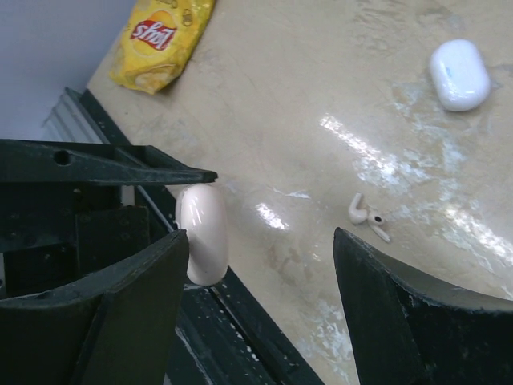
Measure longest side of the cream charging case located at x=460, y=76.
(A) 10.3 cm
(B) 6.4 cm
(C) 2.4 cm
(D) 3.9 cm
(B) 6.4 cm

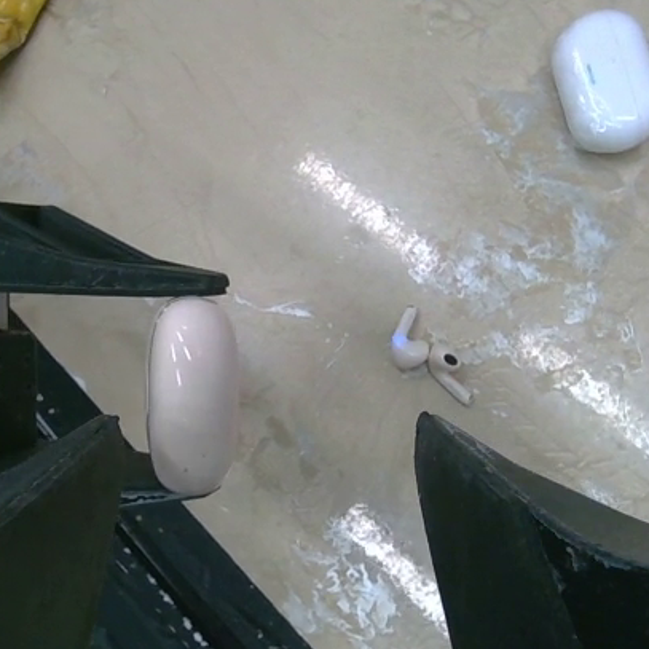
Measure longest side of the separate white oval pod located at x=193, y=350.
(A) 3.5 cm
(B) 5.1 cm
(B) 5.1 cm

